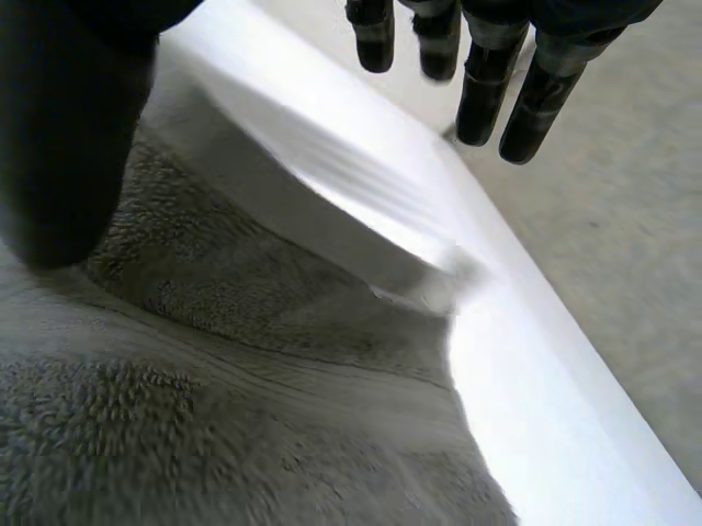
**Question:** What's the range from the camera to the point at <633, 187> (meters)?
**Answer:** roughly 0.599 meters

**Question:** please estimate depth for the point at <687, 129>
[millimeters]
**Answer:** roughly 570 millimeters

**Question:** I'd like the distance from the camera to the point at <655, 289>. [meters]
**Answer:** roughly 0.548 meters

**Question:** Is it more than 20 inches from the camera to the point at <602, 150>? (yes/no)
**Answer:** yes

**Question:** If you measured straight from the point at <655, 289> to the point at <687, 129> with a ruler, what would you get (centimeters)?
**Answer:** roughly 22.1 centimeters

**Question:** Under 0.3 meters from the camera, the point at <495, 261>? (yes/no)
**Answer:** no

